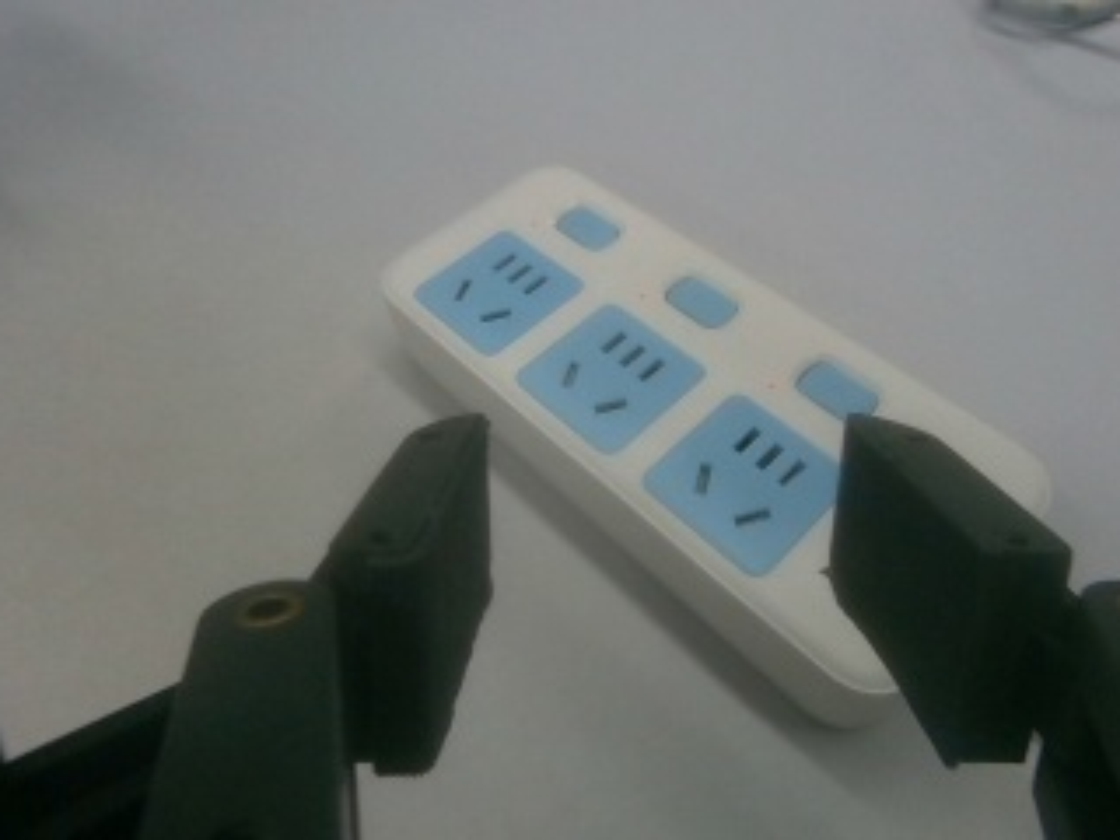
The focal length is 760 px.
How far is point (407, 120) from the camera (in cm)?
29.6
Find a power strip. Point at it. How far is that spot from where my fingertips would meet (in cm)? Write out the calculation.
Where the fingertips would meet: at (657, 464), depth ≈ 11.2 cm
Power strip: at (666, 386), depth ≈ 18.1 cm
Ahead = object depth - fingertip depth = 18.1 - 11.2 = 6.9 cm
Right of the fingertips ≈ 0.8 cm
Down from the fingertips ≈ -1.4 cm
Distance = √(ahead² + right² + down²) = √(6.9² + 0.8² + (-1.4)²) = 7.1 cm
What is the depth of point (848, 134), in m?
0.276
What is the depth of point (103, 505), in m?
0.208
